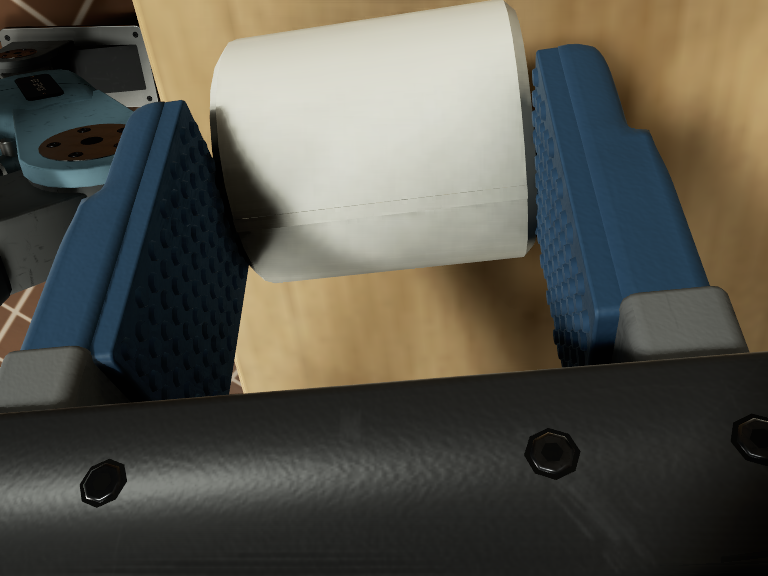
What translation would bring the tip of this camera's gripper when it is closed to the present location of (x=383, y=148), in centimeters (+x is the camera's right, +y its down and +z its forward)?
(0.2, 0.0, -0.7)

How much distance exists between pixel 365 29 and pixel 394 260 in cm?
4.4

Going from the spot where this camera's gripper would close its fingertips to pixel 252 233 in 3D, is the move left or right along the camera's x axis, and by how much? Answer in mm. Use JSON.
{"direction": "left", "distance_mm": 23}

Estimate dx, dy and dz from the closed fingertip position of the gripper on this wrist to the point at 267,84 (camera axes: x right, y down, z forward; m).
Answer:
(-0.019, -0.013, -0.003)

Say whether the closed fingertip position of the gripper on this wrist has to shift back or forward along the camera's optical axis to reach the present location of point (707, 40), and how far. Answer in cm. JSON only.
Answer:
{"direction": "forward", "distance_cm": 5.5}

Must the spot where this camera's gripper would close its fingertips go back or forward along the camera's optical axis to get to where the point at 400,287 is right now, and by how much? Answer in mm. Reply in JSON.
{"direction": "forward", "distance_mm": 103}

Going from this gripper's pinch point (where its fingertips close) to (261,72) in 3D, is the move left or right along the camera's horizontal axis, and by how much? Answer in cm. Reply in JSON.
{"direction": "left", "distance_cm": 2.1}

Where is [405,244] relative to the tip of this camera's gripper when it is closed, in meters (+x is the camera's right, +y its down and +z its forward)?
(0.006, 0.016, 0.004)

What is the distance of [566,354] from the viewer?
0.11 meters

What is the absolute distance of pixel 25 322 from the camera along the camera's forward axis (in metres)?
1.39

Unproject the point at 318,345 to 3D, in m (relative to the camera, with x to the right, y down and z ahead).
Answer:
(-0.023, 0.020, 0.247)

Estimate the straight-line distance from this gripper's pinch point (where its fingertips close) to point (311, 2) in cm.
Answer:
7.7

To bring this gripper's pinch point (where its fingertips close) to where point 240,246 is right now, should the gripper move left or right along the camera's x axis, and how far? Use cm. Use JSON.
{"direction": "left", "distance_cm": 2.6}

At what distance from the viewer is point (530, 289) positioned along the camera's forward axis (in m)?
0.23

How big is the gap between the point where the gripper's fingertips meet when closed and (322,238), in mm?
18

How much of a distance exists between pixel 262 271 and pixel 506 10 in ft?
0.22

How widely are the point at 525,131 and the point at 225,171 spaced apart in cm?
5.4

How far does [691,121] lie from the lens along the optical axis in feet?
0.64

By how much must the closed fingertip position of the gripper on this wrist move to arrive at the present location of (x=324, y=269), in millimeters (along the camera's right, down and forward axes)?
(-10, 20, 12)

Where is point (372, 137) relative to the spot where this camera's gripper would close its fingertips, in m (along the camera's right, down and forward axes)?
(0.000, -0.002, -0.007)
